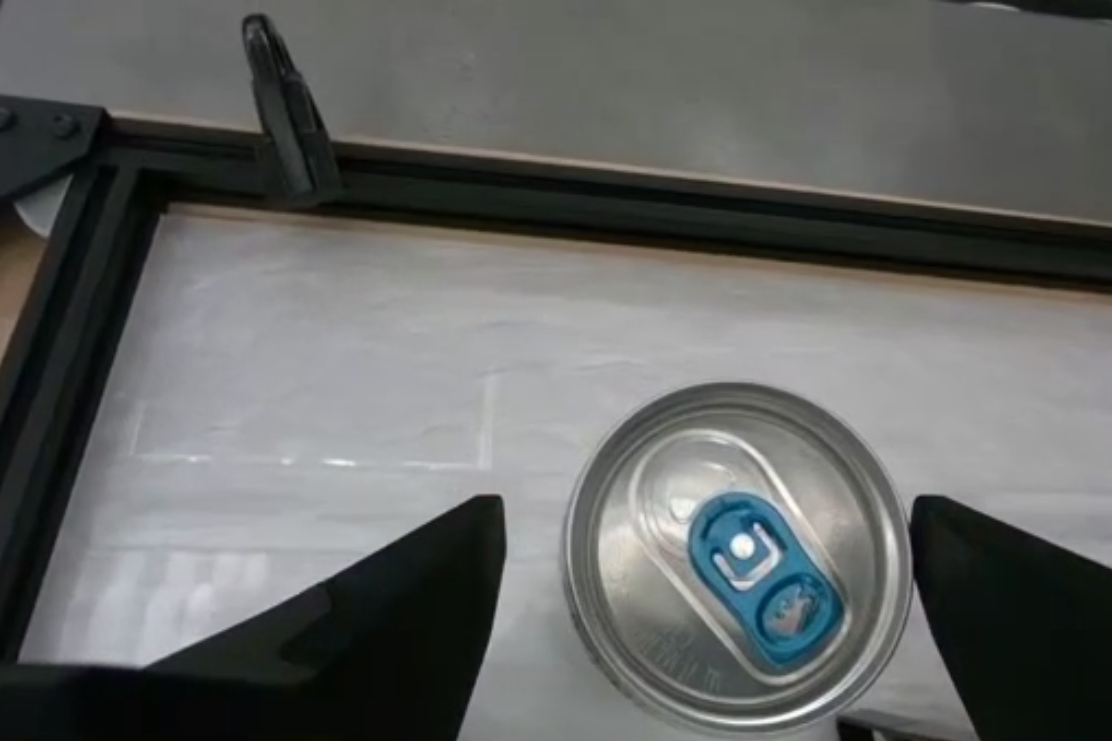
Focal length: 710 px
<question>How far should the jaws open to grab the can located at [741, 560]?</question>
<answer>A grasp on the can located at [741, 560] requires a jaw opening of about 0.050 metres.</answer>
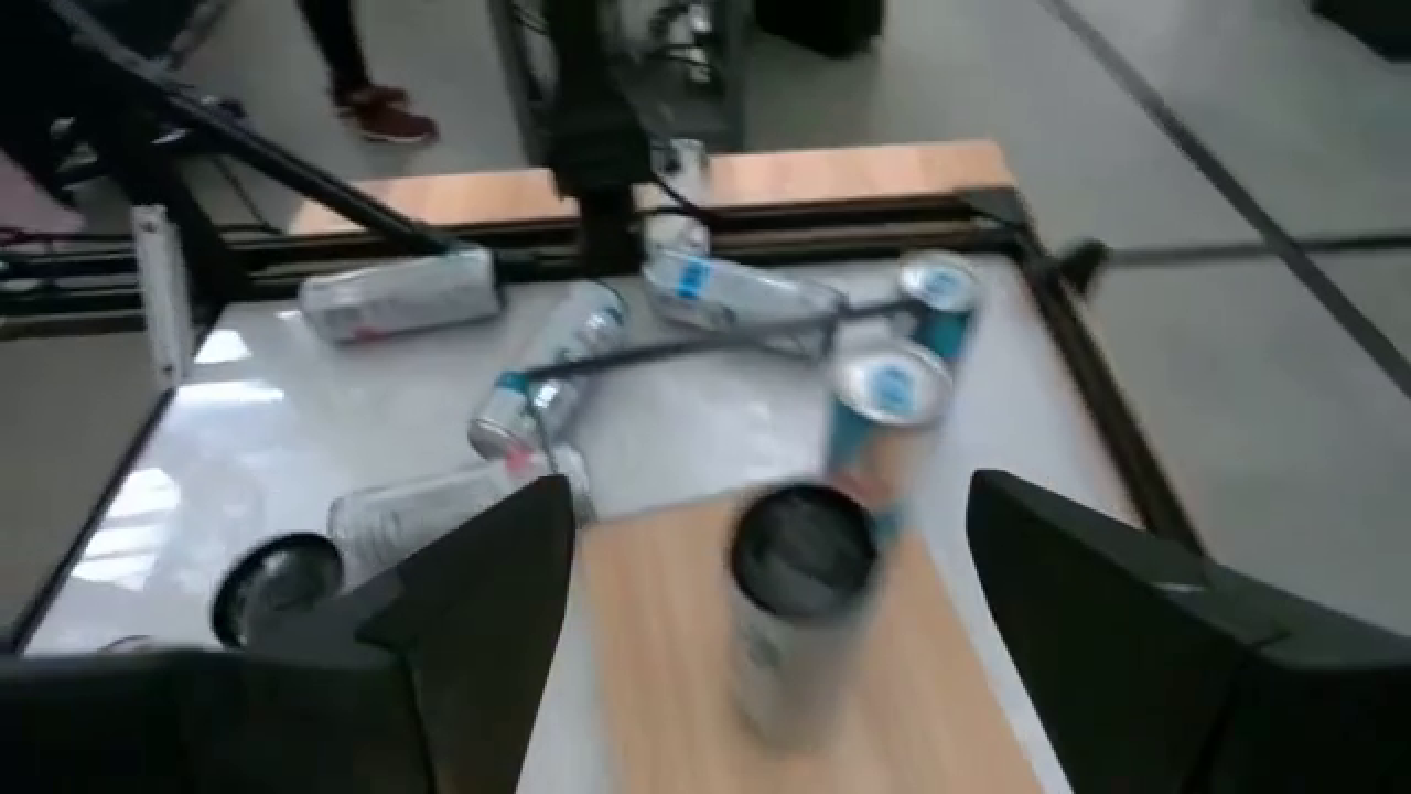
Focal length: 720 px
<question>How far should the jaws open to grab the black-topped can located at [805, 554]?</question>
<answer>A grasp on the black-topped can located at [805, 554] requires a jaw opening of about 0.048 metres.</answer>
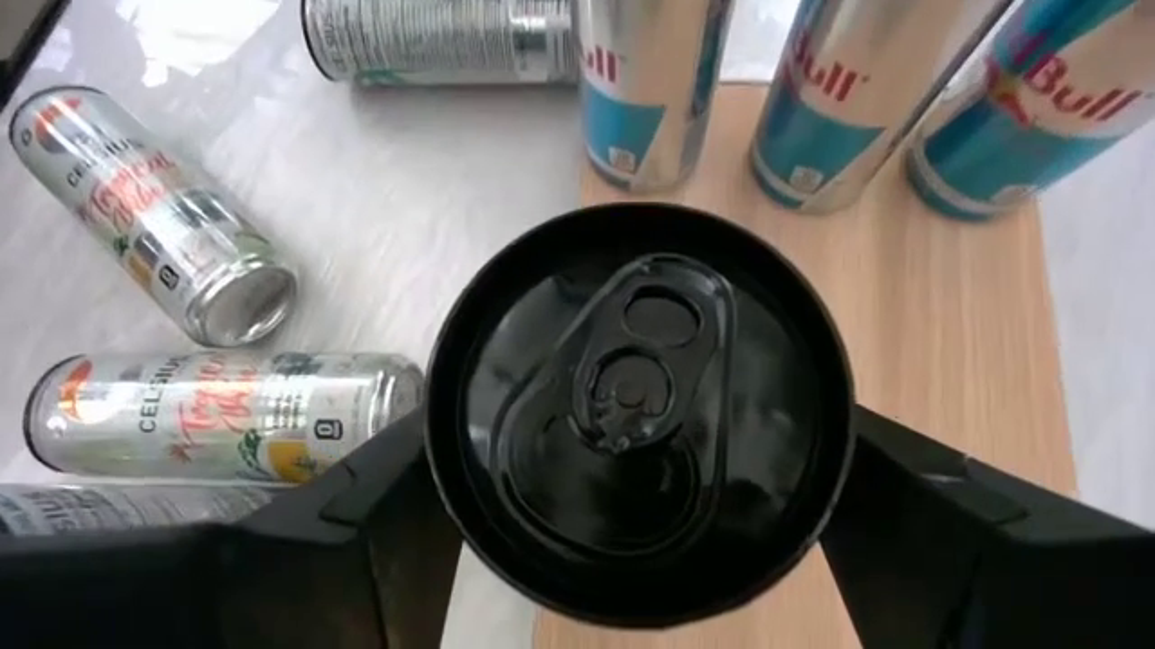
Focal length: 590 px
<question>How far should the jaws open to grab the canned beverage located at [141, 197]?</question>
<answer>A grasp on the canned beverage located at [141, 197] requires a jaw opening of about 0.054 metres.</answer>
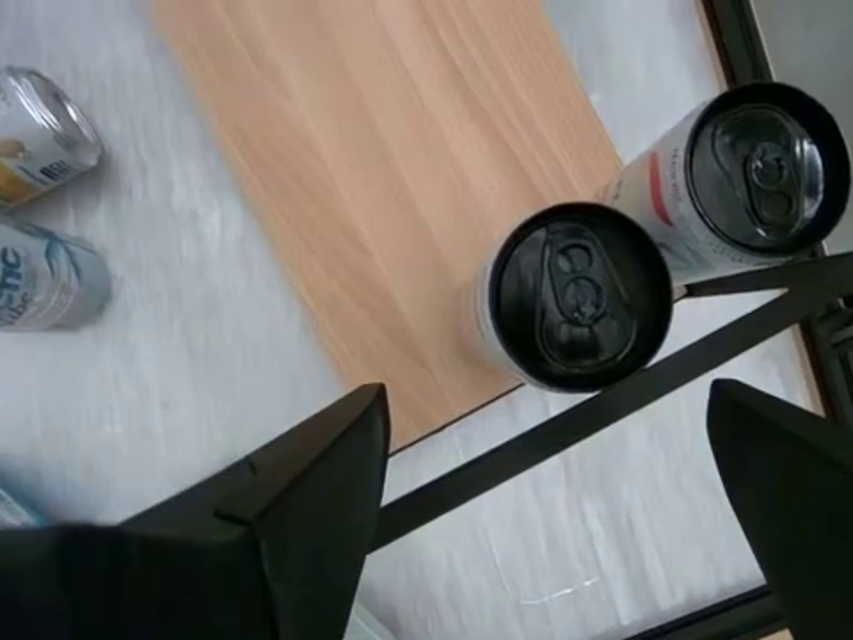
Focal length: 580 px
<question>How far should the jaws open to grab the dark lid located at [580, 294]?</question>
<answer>A grasp on the dark lid located at [580, 294] requires a jaw opening of about 0.053 metres.</answer>
